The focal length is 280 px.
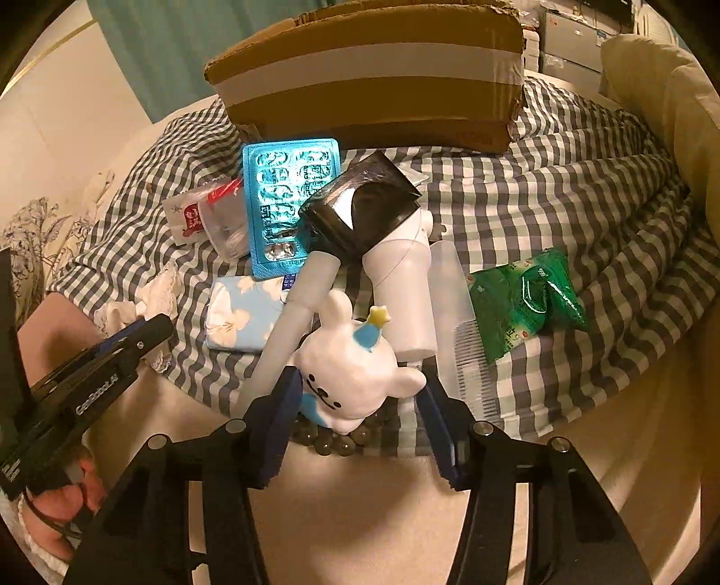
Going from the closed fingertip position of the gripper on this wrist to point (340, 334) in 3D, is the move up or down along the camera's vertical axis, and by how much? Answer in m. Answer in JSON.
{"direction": "up", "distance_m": 0.027}

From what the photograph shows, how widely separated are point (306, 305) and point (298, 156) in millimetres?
104

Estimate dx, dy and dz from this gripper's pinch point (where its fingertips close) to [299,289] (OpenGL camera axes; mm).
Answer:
(-31, 49, -33)

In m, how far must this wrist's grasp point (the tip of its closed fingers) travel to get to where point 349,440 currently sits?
0.031

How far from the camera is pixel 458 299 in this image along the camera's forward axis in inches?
6.34

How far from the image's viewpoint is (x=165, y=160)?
0.285 m

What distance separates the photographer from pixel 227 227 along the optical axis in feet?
0.616

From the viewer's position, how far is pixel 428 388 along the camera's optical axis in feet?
0.318

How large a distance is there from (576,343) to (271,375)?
17.8 centimetres

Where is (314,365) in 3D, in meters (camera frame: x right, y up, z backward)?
(-0.014, -0.022, -0.110)

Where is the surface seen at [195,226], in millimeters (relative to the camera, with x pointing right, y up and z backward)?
(-136, 73, -209)

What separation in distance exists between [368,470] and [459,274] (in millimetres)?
130

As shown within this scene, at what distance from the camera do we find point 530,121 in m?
0.212

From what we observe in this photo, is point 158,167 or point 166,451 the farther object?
point 158,167

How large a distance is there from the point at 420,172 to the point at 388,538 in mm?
260

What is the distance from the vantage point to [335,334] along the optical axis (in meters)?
0.110

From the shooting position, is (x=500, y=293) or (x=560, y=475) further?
(x=500, y=293)

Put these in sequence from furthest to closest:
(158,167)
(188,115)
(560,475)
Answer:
(188,115), (158,167), (560,475)

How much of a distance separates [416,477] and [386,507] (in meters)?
0.023

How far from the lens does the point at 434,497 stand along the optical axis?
0.377 ft

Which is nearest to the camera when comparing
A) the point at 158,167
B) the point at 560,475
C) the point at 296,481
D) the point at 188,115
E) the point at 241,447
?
the point at 560,475

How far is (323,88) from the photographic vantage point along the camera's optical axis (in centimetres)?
17.6

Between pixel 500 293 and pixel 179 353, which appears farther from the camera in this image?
pixel 179 353

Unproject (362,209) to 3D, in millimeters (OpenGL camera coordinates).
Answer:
(6, 59, -155)

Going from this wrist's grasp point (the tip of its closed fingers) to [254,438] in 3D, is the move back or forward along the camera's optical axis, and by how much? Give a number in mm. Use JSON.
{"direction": "back", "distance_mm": 60}

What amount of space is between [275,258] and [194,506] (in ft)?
0.578

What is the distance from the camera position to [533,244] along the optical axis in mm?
163
